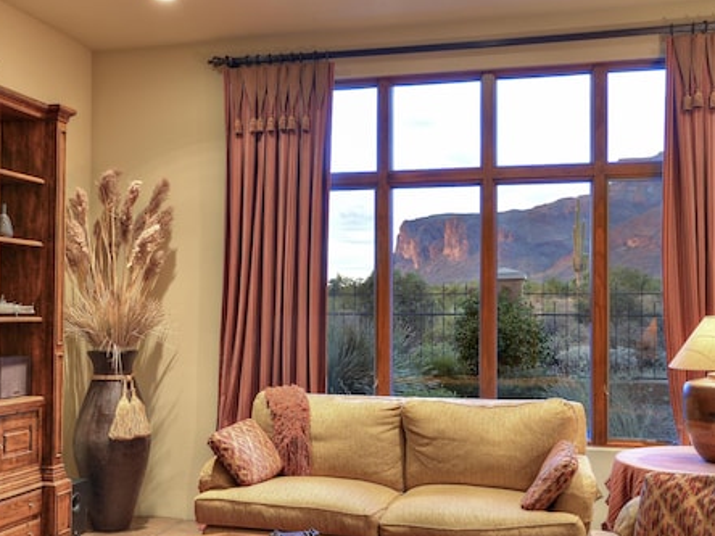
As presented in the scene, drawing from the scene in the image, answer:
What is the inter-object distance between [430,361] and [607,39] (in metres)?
2.08

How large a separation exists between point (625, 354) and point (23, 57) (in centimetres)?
383

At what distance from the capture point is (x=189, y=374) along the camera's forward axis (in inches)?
198

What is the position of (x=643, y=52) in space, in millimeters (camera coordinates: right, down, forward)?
(1576, -1188, 4495)

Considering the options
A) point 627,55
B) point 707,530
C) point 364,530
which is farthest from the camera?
point 627,55

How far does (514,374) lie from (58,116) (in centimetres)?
291

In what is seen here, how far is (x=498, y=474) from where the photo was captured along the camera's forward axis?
3849 millimetres

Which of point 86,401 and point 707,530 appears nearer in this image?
point 707,530

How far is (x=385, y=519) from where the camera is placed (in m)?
3.46

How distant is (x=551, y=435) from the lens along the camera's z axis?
12.6 feet

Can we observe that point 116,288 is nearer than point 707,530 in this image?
No

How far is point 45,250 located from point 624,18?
11.2 ft

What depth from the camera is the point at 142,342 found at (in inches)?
201

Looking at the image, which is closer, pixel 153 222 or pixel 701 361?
pixel 701 361

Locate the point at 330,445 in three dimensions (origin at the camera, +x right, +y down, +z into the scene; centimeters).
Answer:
(-14, 92, 410)

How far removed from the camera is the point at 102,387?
4644 millimetres

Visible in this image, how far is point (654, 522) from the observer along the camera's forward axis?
277 cm

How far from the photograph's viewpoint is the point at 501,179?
15.4 feet

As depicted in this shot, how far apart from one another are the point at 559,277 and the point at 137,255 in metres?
2.48

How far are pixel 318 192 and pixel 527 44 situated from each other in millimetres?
1472

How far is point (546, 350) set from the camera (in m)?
4.59

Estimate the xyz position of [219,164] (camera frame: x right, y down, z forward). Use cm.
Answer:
(-88, -65, 508)

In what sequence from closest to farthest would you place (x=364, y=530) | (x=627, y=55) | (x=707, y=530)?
(x=707, y=530) < (x=364, y=530) < (x=627, y=55)
